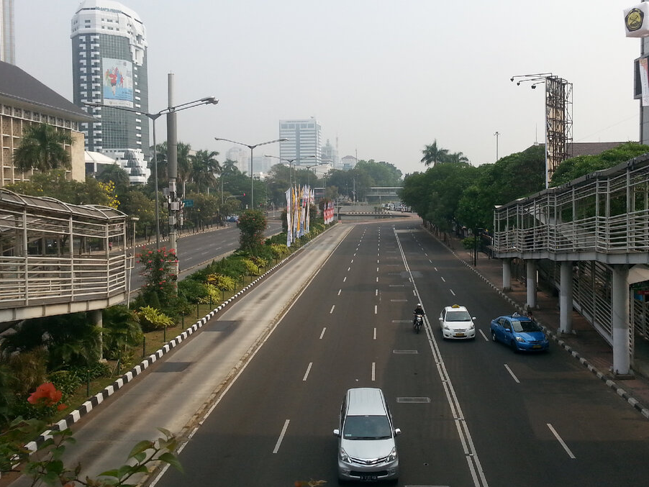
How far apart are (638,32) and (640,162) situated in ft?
167

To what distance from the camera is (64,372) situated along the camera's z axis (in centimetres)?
1930

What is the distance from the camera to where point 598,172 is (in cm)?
2080

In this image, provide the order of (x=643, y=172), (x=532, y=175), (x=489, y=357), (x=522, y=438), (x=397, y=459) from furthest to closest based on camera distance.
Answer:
(x=532, y=175) → (x=489, y=357) → (x=643, y=172) → (x=522, y=438) → (x=397, y=459)

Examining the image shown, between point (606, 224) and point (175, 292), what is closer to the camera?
point (606, 224)

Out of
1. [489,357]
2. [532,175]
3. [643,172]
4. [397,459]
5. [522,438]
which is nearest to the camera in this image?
[397,459]

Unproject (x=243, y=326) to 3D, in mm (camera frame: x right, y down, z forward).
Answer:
(-3625, 3724, 30496)

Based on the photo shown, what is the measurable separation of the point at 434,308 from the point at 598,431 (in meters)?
18.8

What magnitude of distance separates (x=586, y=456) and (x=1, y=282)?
526 inches

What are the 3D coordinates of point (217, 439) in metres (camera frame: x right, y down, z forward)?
(-2.44, 4.52, 15.69)

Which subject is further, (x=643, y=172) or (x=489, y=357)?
(x=489, y=357)

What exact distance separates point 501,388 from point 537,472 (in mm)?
6662

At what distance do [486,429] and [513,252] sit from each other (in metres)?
21.4

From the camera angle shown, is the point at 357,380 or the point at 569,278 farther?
the point at 569,278

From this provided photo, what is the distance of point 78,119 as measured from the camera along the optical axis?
7935cm

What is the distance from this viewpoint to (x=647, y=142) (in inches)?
2667

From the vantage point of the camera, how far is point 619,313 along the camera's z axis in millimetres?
20691

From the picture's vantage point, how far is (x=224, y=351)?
2547cm

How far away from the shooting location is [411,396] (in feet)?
63.0

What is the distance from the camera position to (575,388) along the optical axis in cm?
1983

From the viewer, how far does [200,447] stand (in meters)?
15.2

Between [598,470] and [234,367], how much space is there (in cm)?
1275

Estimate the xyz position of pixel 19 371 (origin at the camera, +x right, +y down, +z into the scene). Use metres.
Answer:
(-7.79, 3.27, 17.69)
